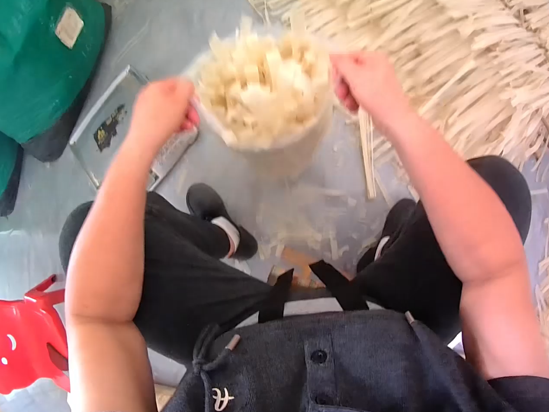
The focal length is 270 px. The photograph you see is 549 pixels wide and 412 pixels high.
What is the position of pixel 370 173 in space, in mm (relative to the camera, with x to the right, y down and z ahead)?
(266, -89, 699)

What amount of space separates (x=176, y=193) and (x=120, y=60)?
54.5 cm

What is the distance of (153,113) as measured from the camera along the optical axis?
0.253 m

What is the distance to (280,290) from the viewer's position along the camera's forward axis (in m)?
0.385

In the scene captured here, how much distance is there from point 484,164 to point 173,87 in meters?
0.421

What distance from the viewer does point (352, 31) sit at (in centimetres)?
65.9

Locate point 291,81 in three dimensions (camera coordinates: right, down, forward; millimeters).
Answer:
(19, -151, 297)

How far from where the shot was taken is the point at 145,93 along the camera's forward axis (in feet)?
0.849

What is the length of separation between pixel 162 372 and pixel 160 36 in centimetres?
101.0

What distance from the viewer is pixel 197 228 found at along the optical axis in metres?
0.517

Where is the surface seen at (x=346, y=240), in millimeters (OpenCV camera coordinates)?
(196, 95, 701)

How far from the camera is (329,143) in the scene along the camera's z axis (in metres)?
0.707

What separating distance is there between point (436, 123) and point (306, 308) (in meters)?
0.653

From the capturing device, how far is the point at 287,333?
223 millimetres

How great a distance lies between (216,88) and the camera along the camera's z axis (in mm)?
362

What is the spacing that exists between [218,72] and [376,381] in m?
0.413

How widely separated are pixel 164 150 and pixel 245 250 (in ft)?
1.185

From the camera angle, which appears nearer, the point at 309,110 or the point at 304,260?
the point at 309,110

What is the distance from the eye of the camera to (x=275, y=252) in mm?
711
